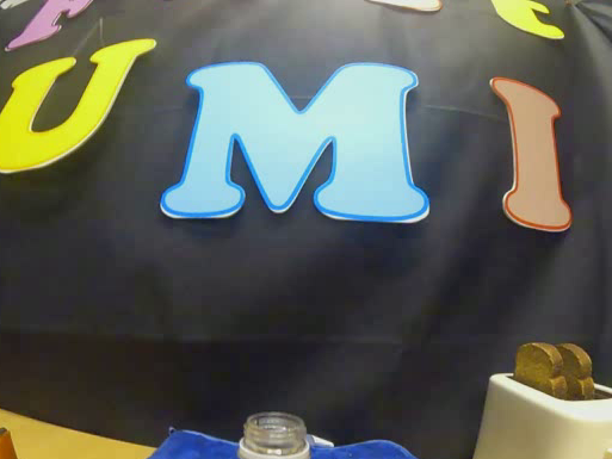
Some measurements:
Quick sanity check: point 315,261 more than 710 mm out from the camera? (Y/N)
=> N.
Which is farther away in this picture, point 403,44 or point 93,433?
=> Point 403,44.
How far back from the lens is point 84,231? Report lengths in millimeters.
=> 482 mm.
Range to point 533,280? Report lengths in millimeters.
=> 496 mm.
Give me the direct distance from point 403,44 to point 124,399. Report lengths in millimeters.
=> 798 mm.
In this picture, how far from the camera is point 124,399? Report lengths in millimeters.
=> 434 mm.
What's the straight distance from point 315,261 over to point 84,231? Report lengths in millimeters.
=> 334 mm.
